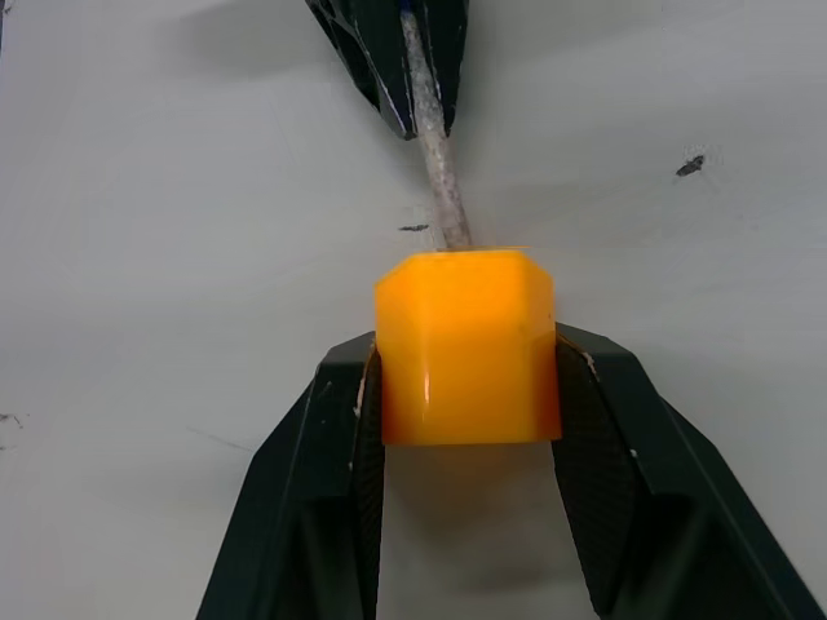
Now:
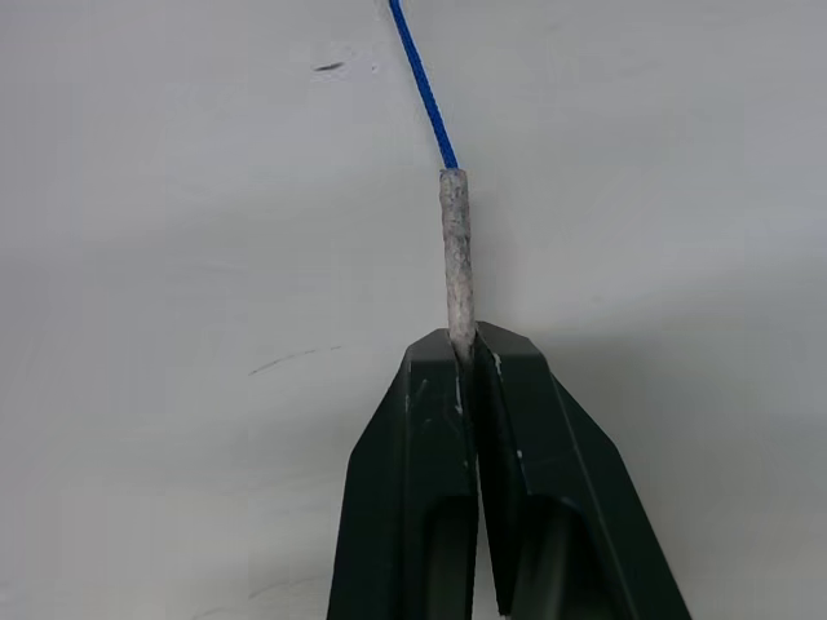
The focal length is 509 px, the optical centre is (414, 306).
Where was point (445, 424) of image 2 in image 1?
on the gripper
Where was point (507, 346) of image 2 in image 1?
on the gripper
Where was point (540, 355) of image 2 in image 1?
on the gripper
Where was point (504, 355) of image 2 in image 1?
on the gripper
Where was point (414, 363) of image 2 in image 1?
on the gripper
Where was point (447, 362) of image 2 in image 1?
on the gripper
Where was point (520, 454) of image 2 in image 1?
on the gripper
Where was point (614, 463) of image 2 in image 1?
on the gripper
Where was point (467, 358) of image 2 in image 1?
on the gripper
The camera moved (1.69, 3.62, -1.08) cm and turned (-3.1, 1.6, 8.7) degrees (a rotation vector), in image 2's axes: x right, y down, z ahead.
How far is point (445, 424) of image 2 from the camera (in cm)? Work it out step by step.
Same point in image 1: it moves with the camera, so can't triangulate
Depth by eye ≈ 6.5 cm
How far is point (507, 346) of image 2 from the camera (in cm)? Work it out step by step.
Same point in image 1: it moves with the camera, so can't triangulate
Depth by eye ≈ 7.9 cm
